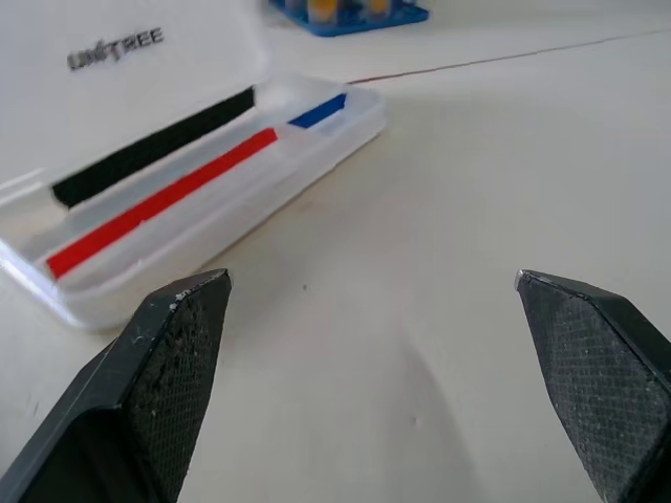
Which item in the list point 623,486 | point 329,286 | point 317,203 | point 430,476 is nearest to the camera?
point 623,486

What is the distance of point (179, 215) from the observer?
190 millimetres

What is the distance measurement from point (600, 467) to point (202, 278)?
0.083 meters

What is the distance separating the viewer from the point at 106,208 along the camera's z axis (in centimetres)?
19.8

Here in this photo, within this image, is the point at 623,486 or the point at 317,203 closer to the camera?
the point at 623,486

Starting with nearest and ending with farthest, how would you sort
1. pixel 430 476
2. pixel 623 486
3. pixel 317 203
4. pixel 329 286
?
pixel 623 486
pixel 430 476
pixel 329 286
pixel 317 203

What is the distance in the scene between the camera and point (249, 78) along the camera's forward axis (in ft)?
0.859

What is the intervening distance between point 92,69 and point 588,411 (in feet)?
0.777

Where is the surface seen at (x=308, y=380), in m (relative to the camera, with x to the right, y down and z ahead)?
(-0.008, 0.040, 0.127)

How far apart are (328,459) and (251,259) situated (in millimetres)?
86

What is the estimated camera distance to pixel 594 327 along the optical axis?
0.070m

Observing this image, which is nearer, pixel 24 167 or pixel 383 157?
pixel 24 167

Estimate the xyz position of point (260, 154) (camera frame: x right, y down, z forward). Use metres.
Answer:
(-0.039, -0.052, 0.218)

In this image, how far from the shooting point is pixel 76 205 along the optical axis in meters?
0.198

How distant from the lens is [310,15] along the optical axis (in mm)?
397

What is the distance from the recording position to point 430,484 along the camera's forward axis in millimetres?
105

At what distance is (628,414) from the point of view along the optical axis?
63 mm

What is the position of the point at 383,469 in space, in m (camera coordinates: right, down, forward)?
(0.013, 0.057, 0.108)

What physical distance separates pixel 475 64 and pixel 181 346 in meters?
0.335

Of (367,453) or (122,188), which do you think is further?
(122,188)

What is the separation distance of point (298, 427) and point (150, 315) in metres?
0.063

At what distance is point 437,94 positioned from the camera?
28.5 cm

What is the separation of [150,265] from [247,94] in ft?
0.505
